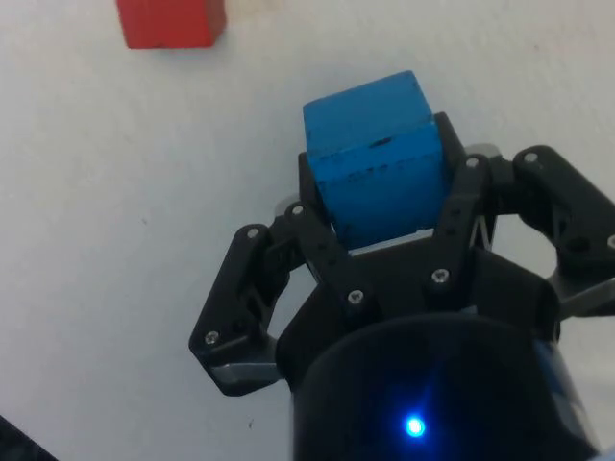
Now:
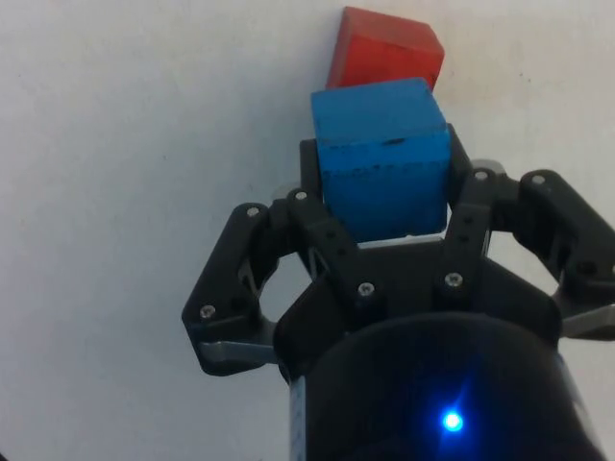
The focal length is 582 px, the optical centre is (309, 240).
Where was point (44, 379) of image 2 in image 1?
[34, 359]
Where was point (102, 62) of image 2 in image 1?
out of view
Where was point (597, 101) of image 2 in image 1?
out of view
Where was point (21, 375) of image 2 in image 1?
[14, 357]
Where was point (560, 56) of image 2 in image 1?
out of view
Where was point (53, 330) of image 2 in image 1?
[22, 310]
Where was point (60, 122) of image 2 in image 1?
out of view
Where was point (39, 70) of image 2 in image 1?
out of view
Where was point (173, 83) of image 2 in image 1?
[23, 52]
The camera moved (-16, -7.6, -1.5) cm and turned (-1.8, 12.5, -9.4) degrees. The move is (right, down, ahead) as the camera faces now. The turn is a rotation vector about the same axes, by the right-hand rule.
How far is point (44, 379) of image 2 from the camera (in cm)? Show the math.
Match in image 1: (34, 359)
Lens distortion: small
With the camera's turn undone = (34, 359) rotated by (1.8, -12.5, 9.4) degrees = (-157, 292)
Disparity in x = -157 − 44 = -201 px
Pixels from centre = -157 − 309 = -466 px
Depth = (focal length × move right − pixels from centre × move ahead) / disparity = (582 × (-16) − (-466) × (-1.5)) / (-201) = (-9312 − 699) / (-201) = -10011 / (-201) = 49.8 cm
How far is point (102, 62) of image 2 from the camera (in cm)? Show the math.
Match in image 1: out of view, so can't triangulate
Estimated depth ≈ 33.9 cm
